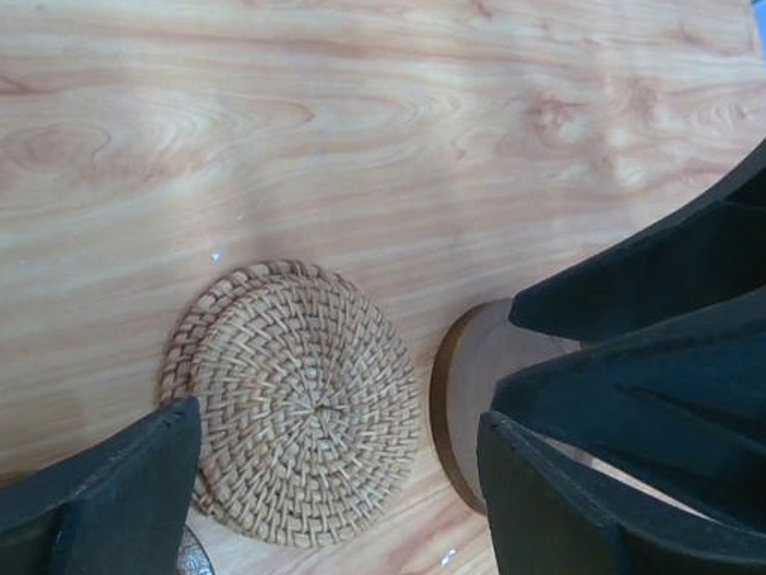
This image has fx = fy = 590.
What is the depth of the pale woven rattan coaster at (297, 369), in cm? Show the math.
Actual size ≈ 10.5 cm
Edges: (249, 268), (338, 541)
Size in the image = √((338 − 249)² + (541 − 268)²) = 287 px
Distance = focal length × actual size ÷ size in the image = 590 × 10.5 ÷ 287 = 21.6 cm
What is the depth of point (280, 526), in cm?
20.4
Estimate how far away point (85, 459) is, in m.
0.10
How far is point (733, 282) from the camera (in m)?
0.19
